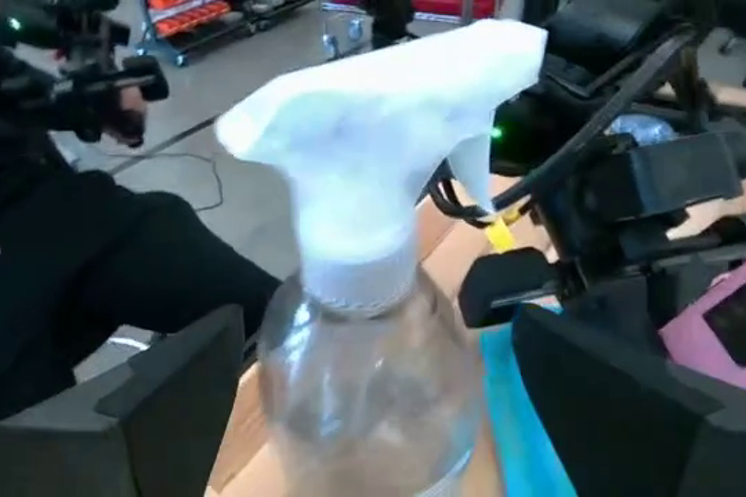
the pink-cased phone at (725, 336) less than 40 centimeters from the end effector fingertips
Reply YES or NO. YES
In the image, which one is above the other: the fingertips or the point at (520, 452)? the fingertips
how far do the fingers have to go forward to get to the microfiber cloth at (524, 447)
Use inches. roughly 4.9 inches
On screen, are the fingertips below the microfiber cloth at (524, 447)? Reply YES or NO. NO
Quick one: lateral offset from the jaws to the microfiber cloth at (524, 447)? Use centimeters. right 10.5 centimeters
